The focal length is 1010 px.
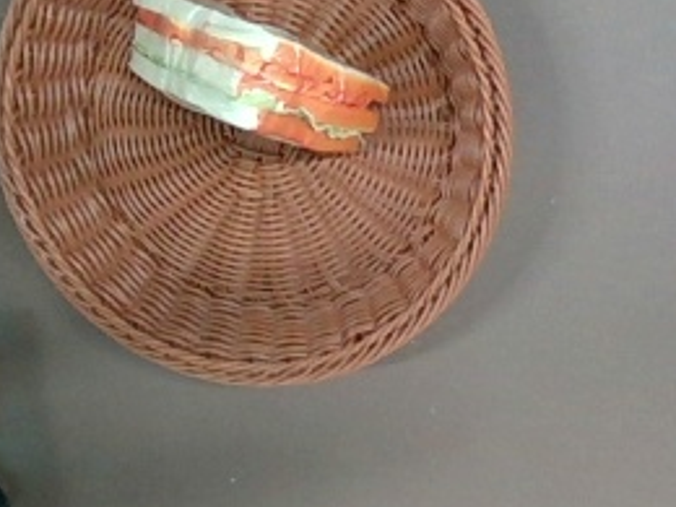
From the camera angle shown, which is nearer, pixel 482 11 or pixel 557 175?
pixel 482 11

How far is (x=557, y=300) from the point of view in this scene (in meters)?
0.632

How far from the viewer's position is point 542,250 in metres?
0.628

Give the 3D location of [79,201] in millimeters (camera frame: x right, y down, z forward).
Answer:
(-151, -30, 642)

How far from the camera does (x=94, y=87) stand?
0.641m

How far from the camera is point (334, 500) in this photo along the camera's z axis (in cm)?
68.0

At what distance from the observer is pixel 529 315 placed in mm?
637

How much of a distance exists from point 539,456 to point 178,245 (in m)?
0.267

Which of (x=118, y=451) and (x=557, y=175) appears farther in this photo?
(x=118, y=451)

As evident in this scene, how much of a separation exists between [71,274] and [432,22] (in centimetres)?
25.6

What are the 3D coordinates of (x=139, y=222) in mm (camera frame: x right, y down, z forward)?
(-119, -18, 651)

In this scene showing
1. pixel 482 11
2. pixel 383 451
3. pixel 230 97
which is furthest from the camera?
pixel 383 451

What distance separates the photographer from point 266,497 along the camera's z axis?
68.7 centimetres

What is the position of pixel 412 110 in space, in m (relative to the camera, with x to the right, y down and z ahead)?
(0.046, -0.086, 0.613)

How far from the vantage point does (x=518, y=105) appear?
2.018 feet

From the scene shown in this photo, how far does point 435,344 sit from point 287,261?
0.107 meters

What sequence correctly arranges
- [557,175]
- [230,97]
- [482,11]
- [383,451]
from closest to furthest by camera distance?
1. [230,97]
2. [482,11]
3. [557,175]
4. [383,451]

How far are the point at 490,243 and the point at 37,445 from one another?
328 millimetres

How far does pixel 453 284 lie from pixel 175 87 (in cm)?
18.6

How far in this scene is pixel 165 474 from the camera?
0.695m

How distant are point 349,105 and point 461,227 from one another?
97 mm

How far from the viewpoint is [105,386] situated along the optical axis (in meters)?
0.689
